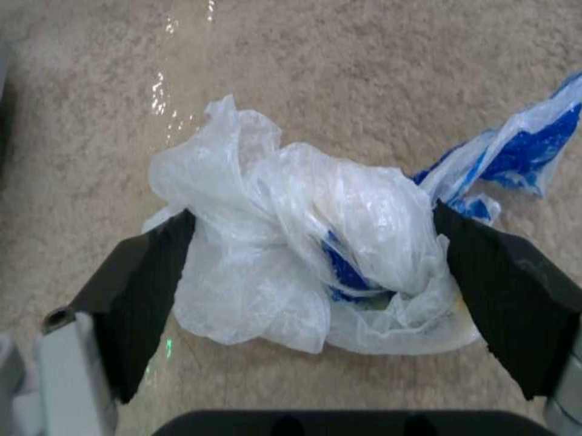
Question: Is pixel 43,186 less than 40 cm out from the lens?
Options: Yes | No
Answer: Yes

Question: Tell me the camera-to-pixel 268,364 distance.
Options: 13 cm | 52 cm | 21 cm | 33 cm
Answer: 13 cm

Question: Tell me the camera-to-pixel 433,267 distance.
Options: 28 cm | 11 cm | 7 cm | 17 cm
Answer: 11 cm

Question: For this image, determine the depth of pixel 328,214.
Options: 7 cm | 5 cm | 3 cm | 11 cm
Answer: 11 cm

